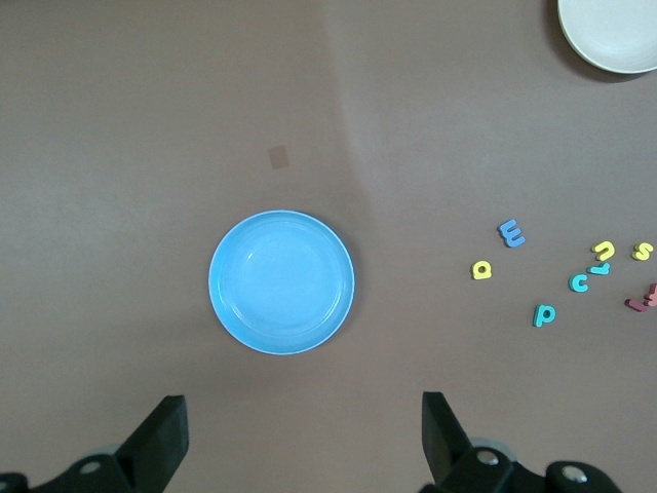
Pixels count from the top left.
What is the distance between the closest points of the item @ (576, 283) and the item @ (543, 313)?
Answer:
approximately 1.4 inches
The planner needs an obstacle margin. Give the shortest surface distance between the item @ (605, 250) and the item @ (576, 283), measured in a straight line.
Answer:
approximately 1.1 inches
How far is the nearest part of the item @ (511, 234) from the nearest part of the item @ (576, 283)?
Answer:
approximately 3.3 inches
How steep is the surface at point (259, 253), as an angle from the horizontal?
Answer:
approximately 3 degrees
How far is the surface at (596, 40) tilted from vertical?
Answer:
approximately 85 degrees
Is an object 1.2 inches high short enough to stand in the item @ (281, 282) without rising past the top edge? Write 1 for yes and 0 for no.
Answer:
0
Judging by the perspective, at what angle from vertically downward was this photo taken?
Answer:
approximately 4 degrees
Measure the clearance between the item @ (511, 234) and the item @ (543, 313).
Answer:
approximately 3.5 inches
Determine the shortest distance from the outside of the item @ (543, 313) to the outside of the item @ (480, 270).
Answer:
approximately 3.1 inches
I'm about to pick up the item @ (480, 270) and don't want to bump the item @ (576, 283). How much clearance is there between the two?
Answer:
approximately 4.4 inches
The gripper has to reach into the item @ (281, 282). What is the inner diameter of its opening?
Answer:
approximately 7.4 inches
